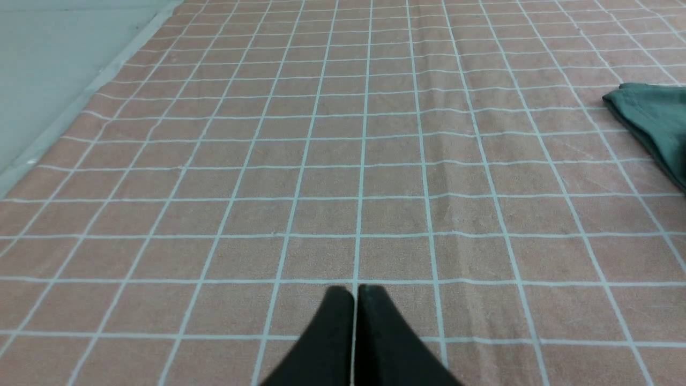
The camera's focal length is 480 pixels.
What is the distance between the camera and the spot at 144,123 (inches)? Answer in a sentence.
Relative to the camera, the spot at 144,123 sits at a depth of 17.5 in.
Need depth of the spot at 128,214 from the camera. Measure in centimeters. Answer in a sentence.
Along the camera's viewing axis, the spot at 128,214 is 34.9 cm out.
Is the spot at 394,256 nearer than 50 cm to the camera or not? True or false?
True
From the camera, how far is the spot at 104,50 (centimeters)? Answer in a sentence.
Measured from the camera, the spot at 104,50 is 59.1 cm away.
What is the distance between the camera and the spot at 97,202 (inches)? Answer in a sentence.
From where the picture was taken, the spot at 97,202 is about 14.2 in away.
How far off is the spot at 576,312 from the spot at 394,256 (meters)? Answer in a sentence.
The distance from the spot at 394,256 to the spot at 576,312 is 0.106 m.
